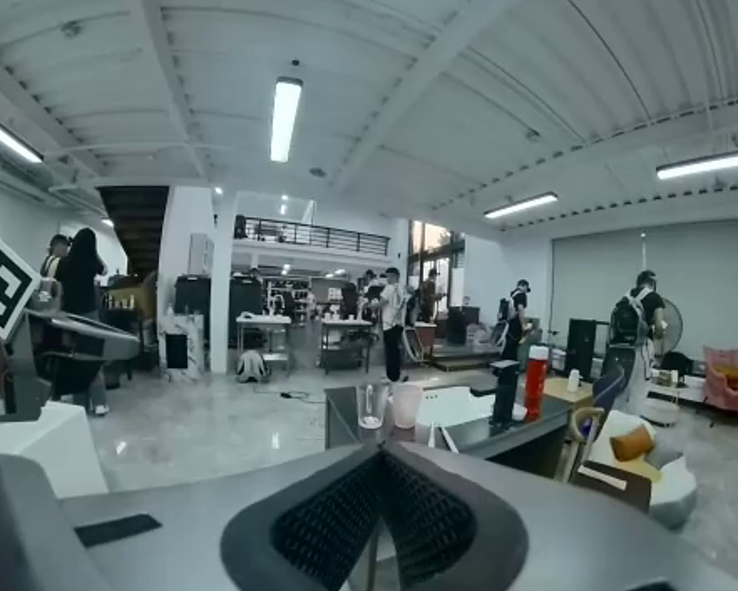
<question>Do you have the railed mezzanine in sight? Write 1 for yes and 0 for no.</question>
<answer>1</answer>
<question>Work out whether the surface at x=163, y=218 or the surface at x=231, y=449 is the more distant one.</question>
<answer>I think the surface at x=163, y=218.</answer>
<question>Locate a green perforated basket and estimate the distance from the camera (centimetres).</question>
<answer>There isn't a green perforated basket in this view.</answer>
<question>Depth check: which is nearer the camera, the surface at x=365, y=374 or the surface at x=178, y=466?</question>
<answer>the surface at x=178, y=466</answer>
